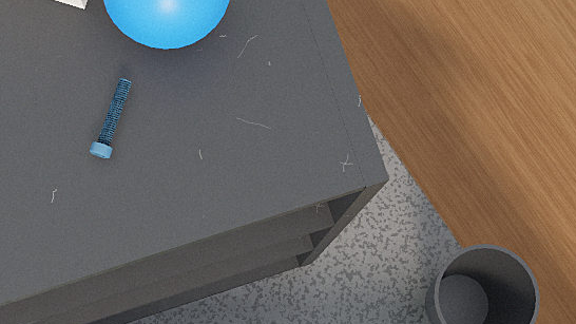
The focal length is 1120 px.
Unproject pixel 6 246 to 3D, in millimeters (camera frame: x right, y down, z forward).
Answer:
(-123, 37, 489)

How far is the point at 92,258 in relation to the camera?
0.490 metres

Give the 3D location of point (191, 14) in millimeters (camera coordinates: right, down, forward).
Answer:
(-40, -62, 466)

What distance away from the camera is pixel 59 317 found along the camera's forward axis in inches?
29.40

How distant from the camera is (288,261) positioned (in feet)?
2.943

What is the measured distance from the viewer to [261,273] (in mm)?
894

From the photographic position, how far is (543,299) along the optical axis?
1337 mm

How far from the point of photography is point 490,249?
823 millimetres

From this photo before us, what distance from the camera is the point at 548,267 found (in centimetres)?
125.3

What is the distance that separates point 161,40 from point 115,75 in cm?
4.2

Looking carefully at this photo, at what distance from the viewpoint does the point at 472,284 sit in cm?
91.0

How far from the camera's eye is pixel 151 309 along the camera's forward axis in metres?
0.883

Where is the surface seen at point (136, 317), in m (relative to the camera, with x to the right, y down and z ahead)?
(-0.119, 0.121, 0.881)

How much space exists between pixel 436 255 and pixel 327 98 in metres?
0.432
